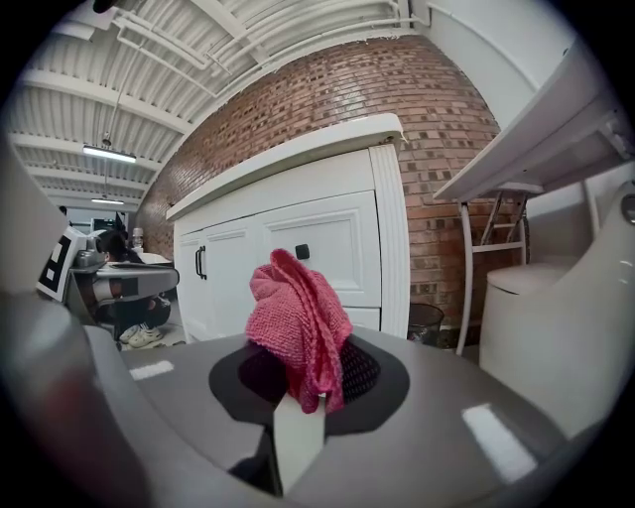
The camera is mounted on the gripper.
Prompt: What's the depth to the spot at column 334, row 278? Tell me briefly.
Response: About 29.7 centimetres.

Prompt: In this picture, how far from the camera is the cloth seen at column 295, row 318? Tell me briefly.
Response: Approximately 7.1 centimetres.

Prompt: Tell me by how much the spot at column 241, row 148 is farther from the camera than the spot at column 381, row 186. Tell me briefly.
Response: Around 78.1 centimetres, I think.

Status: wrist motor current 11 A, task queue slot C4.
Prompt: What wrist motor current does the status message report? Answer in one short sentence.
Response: The wrist motor current is 11 A.

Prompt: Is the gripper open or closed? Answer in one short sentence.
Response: The gripper is closed on a pink cloth.

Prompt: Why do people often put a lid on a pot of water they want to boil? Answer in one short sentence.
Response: A lid traps heat so the water boils sooner.

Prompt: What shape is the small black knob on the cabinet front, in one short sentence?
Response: The knob looks roughly square.

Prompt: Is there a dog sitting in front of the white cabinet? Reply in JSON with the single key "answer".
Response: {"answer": "no"}

